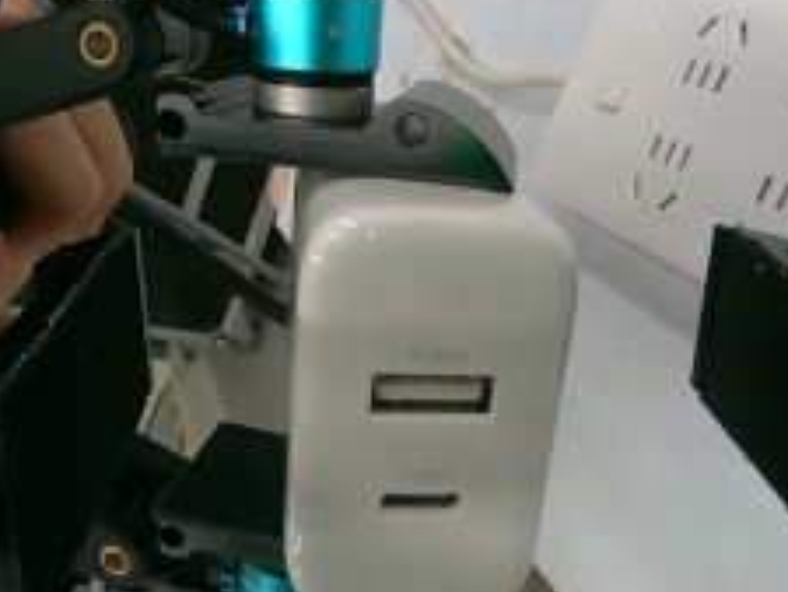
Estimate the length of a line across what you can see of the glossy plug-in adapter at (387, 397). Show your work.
Physical size ≈ 2.2 cm
Endpoints: (293, 394), (555, 405)
Size in pixels = √((555 - 293)² + (405 - 394)²) = 262 px
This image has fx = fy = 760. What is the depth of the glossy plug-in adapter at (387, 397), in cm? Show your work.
Distance from the camera = focal length · physical size / size in pixels = 760 · 2.2 / 262 = 6.4 cm
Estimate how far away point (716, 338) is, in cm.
11.4
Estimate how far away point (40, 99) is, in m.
0.077
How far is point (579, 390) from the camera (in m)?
0.287
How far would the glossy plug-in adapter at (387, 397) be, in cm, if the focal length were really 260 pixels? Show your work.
Distance from the camera = focal length · physical size / size in pixels = 260 · 2.2 / 262 = 2.2 cm
